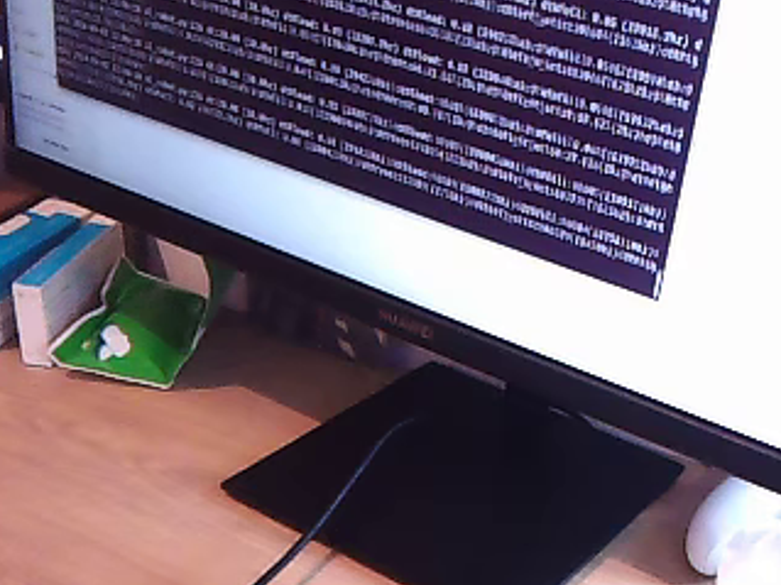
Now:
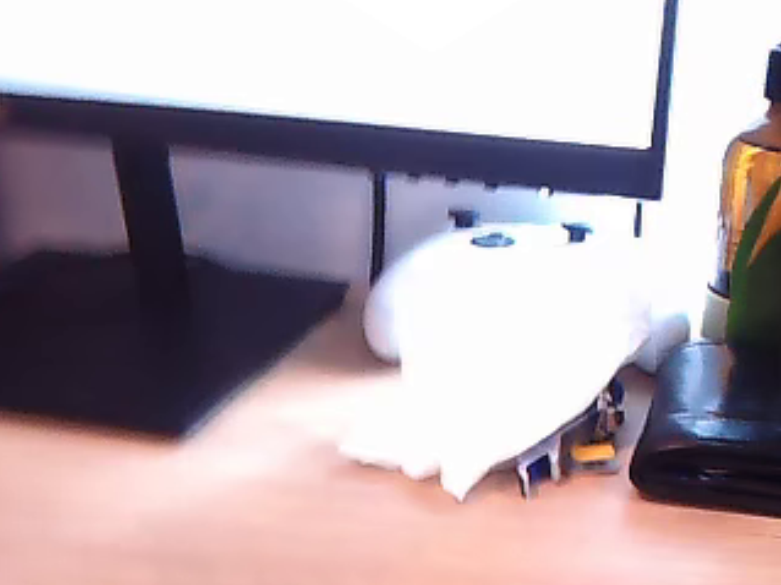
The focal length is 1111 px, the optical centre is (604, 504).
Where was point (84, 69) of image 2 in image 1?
[509, 315]
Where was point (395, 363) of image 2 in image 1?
[709, 579]
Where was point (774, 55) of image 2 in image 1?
out of view
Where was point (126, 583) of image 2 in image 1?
out of view
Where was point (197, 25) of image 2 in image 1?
[612, 310]
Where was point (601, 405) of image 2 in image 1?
out of view
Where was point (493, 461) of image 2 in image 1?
out of view
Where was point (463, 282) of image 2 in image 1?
out of view
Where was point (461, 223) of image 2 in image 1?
out of view
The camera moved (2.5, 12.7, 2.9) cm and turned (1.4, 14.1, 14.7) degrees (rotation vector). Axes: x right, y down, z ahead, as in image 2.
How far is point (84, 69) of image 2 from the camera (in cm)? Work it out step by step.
Match in image 1: (509, 315)
Lens distortion: small
Corrected for the turn = (509, 315) rotated by (-1.4, -14.1, -14.7) degrees = (181, 401)
Shift in y = 401 - 69 = 332 px
Pixels from centre = 401 - 504 = -103 px
Depth = (focal length * move down - pixels from centre * move ahead) / shift = (1111 * 12.7 - (-103) * 2.9) / 332 = (14109.7 - (-298.7)) / 332 = 14408.4 / 332 = 43.4 cm
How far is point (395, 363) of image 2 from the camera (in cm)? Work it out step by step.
Match in image 1: (709, 579)
Lens distortion: small
Corrected for the turn = (709, 579) rotated by (-1.4, -14.1, -14.7) degrees = (456, 612)
Shift in y = 612 - 363 = 249 px
Pixels from centre = 612 - 504 = 108 px
Depth = (focal length * move down - pixels from centre * move ahead) / shift = (1111 * 12.7 - 108 * 2.9) / 249 = (14109.7 - 313.2) / 249 = 13796.5 / 249 = 55.4 cm
